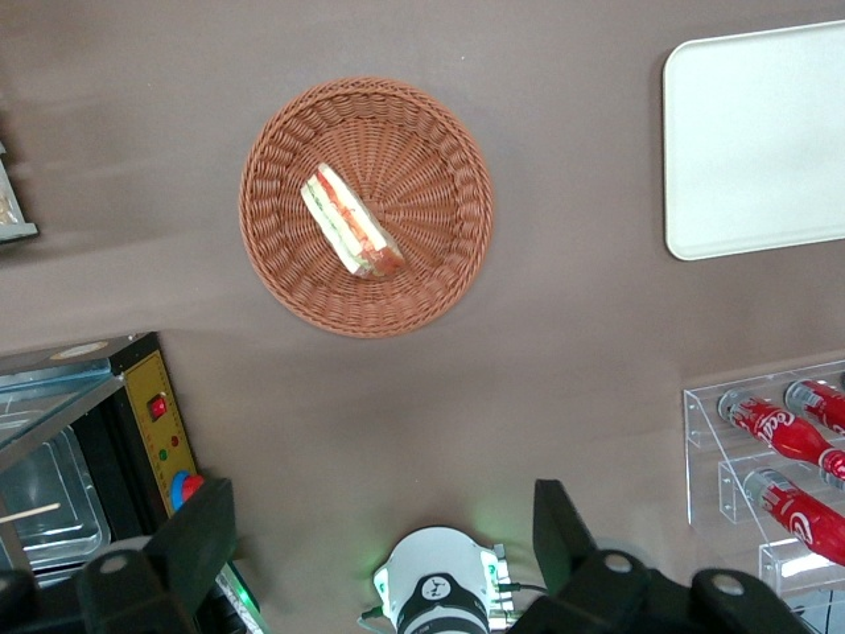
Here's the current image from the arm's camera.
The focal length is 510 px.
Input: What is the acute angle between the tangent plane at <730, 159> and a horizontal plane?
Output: 0°.
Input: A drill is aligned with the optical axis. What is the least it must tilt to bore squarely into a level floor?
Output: 14°.
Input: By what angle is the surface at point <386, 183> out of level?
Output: 1°.
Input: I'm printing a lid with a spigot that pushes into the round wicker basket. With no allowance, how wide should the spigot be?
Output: 27.4 cm.
